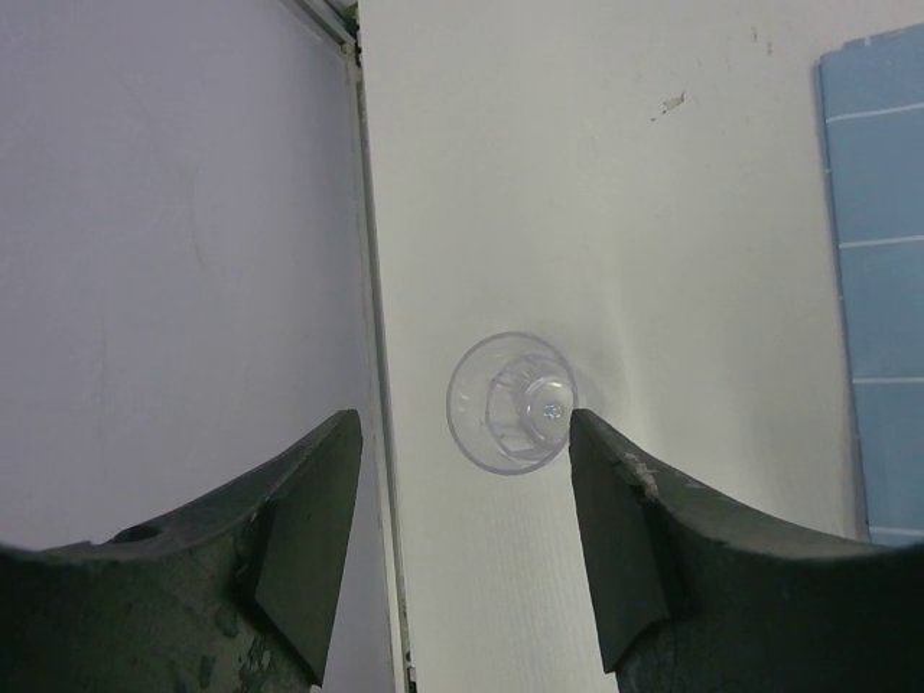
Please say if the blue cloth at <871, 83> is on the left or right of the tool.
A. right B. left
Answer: A. right
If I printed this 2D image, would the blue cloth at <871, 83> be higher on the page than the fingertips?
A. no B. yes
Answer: B. yes
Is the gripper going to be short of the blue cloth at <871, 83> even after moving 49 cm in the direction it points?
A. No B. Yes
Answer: A. No
